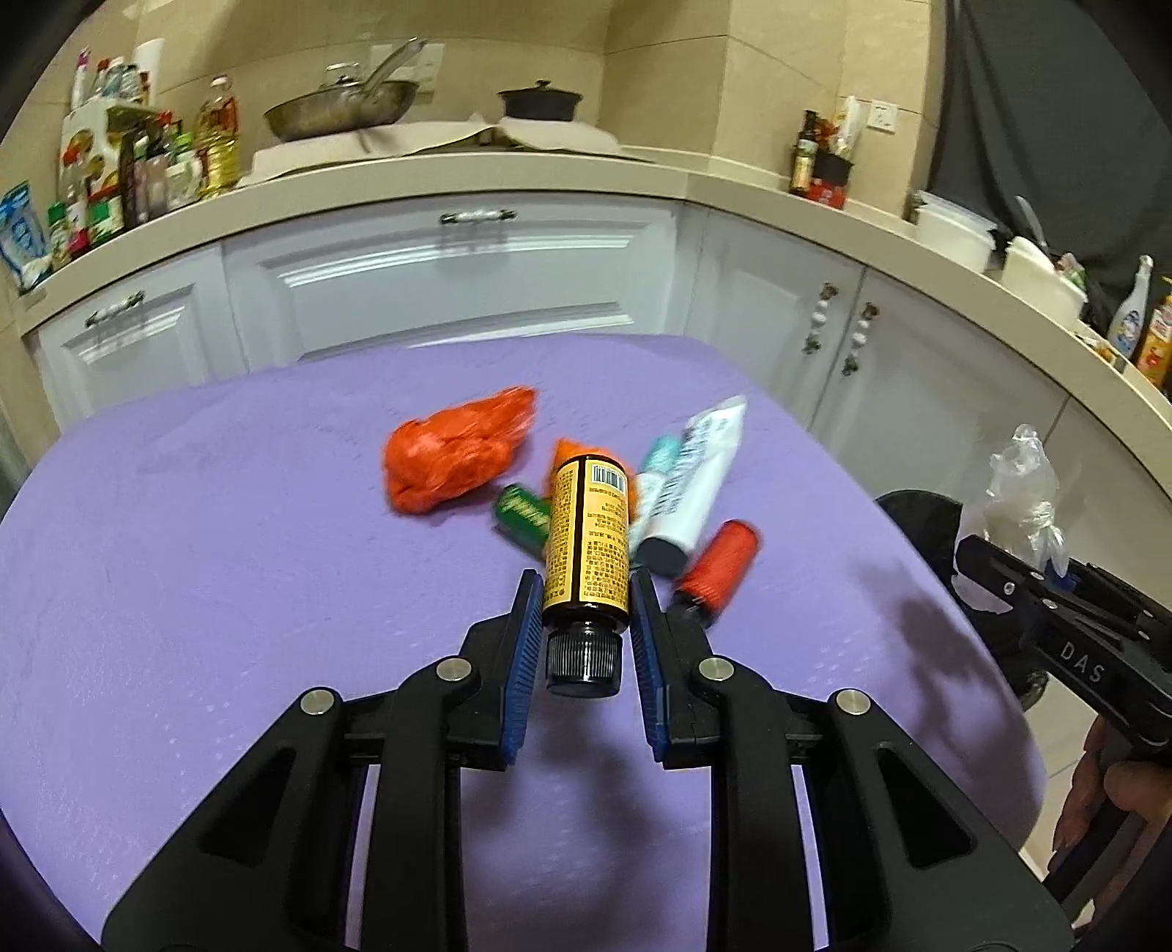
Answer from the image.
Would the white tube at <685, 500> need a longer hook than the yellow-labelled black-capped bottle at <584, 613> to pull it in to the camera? yes
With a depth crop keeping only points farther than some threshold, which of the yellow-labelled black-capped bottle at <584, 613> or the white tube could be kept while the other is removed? the white tube
